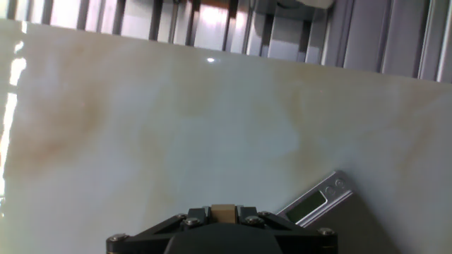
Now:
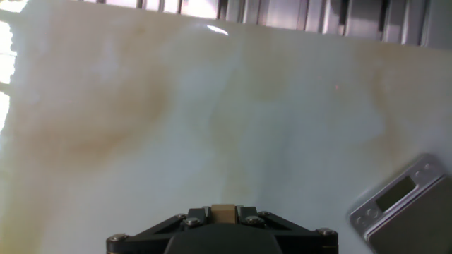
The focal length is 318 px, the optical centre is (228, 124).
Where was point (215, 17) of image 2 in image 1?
[147, 37]
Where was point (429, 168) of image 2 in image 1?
[339, 184]
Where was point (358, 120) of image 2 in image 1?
[276, 136]
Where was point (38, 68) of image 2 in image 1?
out of view
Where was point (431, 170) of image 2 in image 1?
[341, 186]
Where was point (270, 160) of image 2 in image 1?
[195, 171]
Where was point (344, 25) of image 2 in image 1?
[268, 46]
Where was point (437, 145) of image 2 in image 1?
[352, 162]
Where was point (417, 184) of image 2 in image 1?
[326, 199]
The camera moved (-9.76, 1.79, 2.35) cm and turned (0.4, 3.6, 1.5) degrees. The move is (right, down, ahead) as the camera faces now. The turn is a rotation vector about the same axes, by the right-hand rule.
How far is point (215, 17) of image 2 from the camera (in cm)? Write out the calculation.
In image 1: (147, 37)
Lens distortion: small
With the camera's turn undone = (147, 37) rotated by (-0.4, -3.6, -1.5) degrees = (123, 40)
Parallax in x = 123 − 215 = -92 px
Pixels from centre = 123 − 228 = -105 px
Depth = (focal length × move right − pixels from centre × move ahead) ÷ parallax = (318 × (-9.76) − (-105) × 2.35) ÷ (-92) = (-3103.68 − (-246.75)) ÷ (-92) = -2856.93 ÷ (-92) = 31.1 cm
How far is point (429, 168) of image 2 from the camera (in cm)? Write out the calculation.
In image 1: (339, 184)
Lens distortion: small
With the camera's turn undone = (339, 184) rotated by (-0.4, -3.6, -1.5) degrees = (319, 182)
Parallax in x = 319 − 429 = -110 px
Pixels from centre = 319 − 228 = 91 px
Depth = (focal length × move right − pixels from centre × move ahead) ÷ parallax = (318 × (-9.76) − 91 × 2.35) ÷ (-110) = (-3103.68 − 213.85) ÷ (-110) = -3317.53 ÷ (-110) = 30.2 cm
